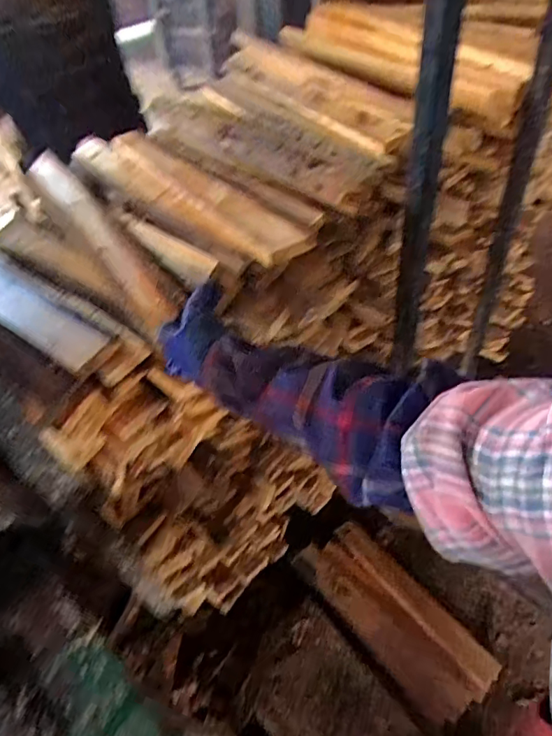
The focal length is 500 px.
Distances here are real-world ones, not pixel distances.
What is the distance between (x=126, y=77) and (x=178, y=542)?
6.522 feet

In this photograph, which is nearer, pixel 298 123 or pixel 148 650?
pixel 298 123

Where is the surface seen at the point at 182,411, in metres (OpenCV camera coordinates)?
(-0.131, 0.061, 0.707)

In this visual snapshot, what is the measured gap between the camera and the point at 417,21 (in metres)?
1.072

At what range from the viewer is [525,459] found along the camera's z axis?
269 mm

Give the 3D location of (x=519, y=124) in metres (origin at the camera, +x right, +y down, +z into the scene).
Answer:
(0.419, -0.419, 0.866)

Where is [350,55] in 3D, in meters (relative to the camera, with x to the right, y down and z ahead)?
(0.146, -0.613, 0.989)

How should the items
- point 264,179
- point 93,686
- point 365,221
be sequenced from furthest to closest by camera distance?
point 264,179 → point 365,221 → point 93,686

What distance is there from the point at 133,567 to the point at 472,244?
1050mm

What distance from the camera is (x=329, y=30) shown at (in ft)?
3.572

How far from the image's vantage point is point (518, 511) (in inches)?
10.91

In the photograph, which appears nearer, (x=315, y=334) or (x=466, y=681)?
(x=315, y=334)

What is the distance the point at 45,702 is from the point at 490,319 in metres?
1.462

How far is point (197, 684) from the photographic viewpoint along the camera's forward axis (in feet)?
4.024

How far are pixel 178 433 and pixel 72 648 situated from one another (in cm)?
30.1

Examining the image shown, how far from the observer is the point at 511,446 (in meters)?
0.282

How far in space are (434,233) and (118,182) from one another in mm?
633

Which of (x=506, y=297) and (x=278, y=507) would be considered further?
(x=506, y=297)

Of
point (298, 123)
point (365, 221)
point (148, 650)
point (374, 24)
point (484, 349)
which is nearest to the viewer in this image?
point (365, 221)

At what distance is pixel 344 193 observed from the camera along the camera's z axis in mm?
752

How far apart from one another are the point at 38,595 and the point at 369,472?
883 mm

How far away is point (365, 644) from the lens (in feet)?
4.348

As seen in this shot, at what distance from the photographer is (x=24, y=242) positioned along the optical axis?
2.872ft
